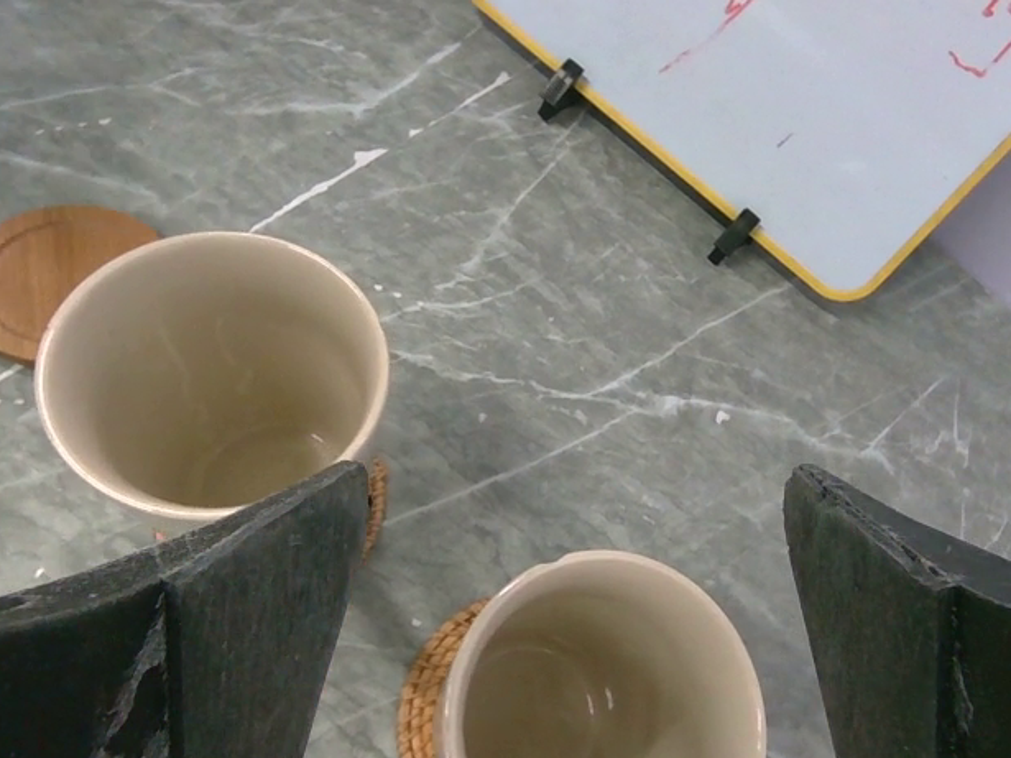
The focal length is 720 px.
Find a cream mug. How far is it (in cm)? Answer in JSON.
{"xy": [602, 697], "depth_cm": 31.5}
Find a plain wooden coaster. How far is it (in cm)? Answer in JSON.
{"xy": [40, 250], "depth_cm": 33.9}
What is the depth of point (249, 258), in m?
0.228
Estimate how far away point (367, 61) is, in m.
0.457
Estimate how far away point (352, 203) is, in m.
0.409
